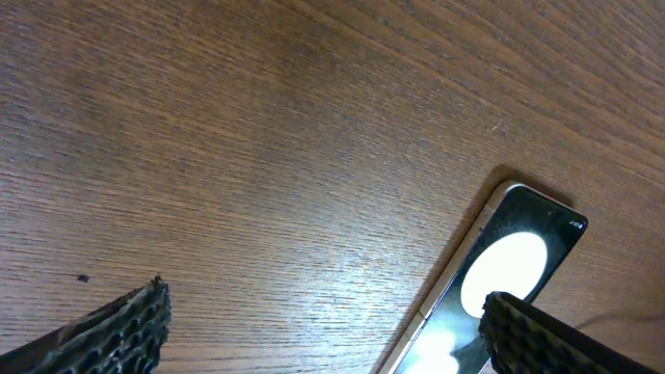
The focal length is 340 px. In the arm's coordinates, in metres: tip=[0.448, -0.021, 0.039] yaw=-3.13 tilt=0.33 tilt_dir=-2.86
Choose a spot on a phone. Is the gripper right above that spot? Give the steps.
Phone: at (525, 233)
Where the gripper would land: (293, 226)
Error right in the picture ≈ 0.123 m
Error up in the picture ≈ -0.019 m
Picture right, in the arm's axes = (cos(yaw), sin(yaw)) = (cos(-3.13), sin(-3.13)) = (-1.000, -0.012)
Picture up, in the arm's axes = (-sin(yaw), cos(yaw)) = (0.012, -1.000)
Move = error right × picture right + error up × picture up = 0.123 × (-1.000, -0.012) + (-0.019) × (0.012, -1.000) = (-0.123, 0.018) m
New position = tip + move = (0.448, -0.021) + (-0.123, 0.018) = (0.325, -0.003) m
Distance to move = √((-0.123)² + 0.018²) = 0.124 m
Lined up (within 0.02 m)? 0.124 ≥ 0.02, so no
